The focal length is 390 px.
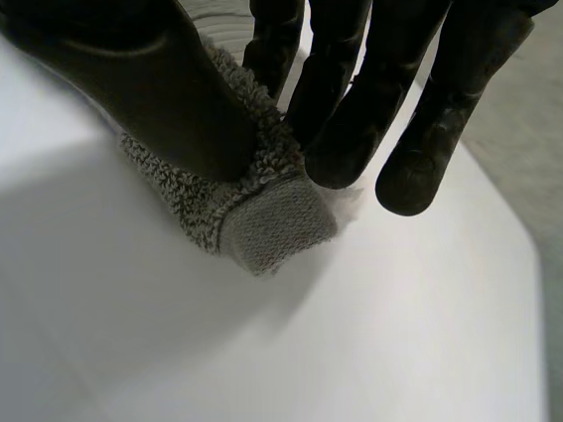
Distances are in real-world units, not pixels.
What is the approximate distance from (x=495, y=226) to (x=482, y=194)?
0.049 metres

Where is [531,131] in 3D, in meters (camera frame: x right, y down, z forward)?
(0.317, -0.101, 0.490)

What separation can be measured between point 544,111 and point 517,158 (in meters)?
0.063

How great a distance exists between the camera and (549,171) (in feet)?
1.622

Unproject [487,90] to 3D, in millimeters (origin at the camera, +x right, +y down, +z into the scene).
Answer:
(264, -154, 499)

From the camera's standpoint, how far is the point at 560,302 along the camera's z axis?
540 mm

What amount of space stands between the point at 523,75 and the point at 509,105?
3.7cm

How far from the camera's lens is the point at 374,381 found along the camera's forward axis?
223 millimetres

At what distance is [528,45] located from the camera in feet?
1.513

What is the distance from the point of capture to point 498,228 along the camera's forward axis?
448 mm

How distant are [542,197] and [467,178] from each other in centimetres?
13.6

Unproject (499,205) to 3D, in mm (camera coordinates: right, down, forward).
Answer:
(284, -8, 504)

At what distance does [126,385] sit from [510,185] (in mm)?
539

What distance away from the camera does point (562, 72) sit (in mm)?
455

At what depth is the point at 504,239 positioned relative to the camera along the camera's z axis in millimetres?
444

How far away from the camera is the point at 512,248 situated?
44.8cm

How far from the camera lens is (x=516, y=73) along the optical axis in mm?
477
